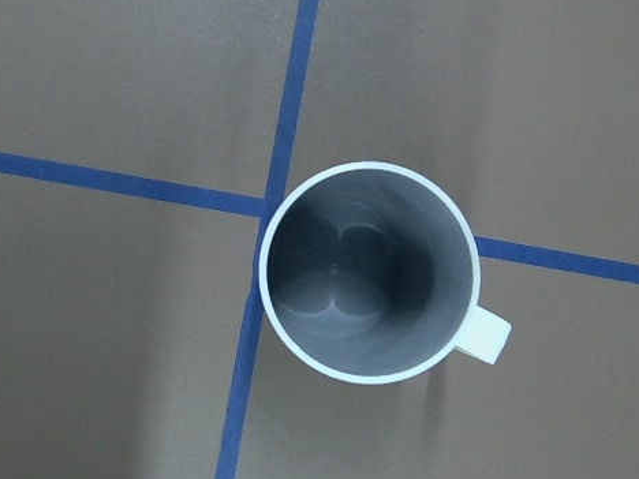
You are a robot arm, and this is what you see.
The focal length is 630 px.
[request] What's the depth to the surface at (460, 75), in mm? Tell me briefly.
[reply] Roughly 338 mm from the viewpoint.
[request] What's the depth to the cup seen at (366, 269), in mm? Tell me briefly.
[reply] Roughly 325 mm from the viewpoint.
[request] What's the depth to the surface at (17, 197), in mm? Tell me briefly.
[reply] Roughly 308 mm from the viewpoint.
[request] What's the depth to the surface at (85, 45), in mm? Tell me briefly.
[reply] Roughly 314 mm from the viewpoint.
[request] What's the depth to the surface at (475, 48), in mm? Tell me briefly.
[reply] Roughly 340 mm from the viewpoint.
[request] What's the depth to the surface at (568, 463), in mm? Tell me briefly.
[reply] Roughly 340 mm from the viewpoint.
